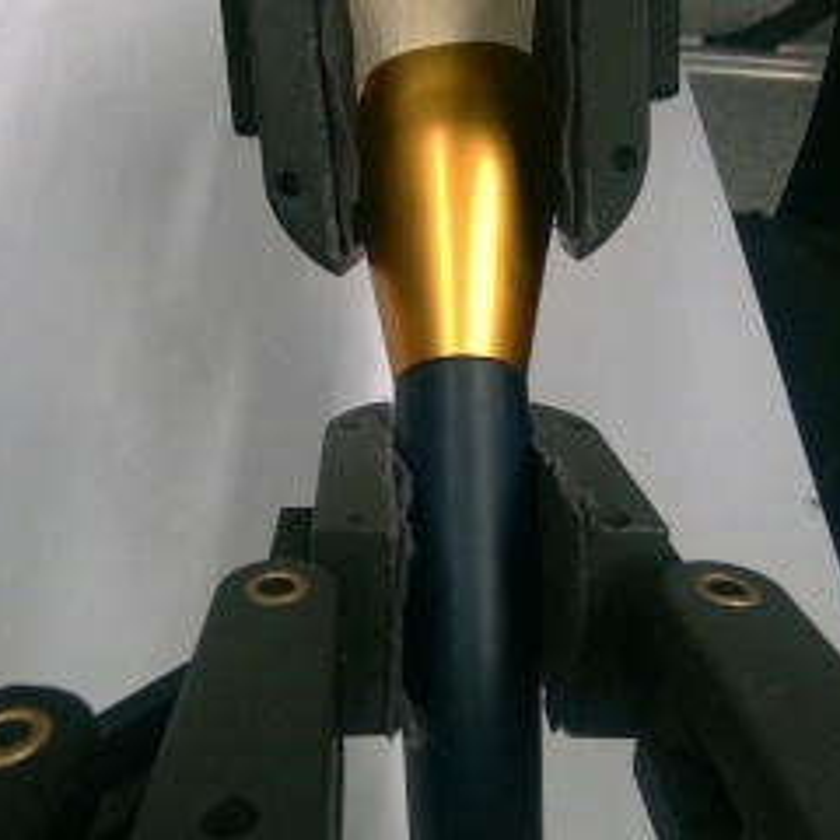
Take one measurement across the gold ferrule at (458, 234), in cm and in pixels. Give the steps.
Real span ≈ 3.5 cm
Opposite edges: (453, 47), (462, 355)
Apparent span = sqrt((462 - 453)^2 + (355 - 47)^2) = 308 px
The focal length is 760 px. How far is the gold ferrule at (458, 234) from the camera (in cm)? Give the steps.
Distance from the camera = focal length * real span / apparent span = 760 * 3.5 / 308 = 8.6 cm
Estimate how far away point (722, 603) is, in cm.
6.7
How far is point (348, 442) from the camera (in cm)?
9.2
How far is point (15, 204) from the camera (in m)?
0.207
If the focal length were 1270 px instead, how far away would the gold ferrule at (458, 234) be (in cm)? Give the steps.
Distance from the camera = focal length * real span / apparent span = 1270 * 3.5 / 308 = 14.4 cm
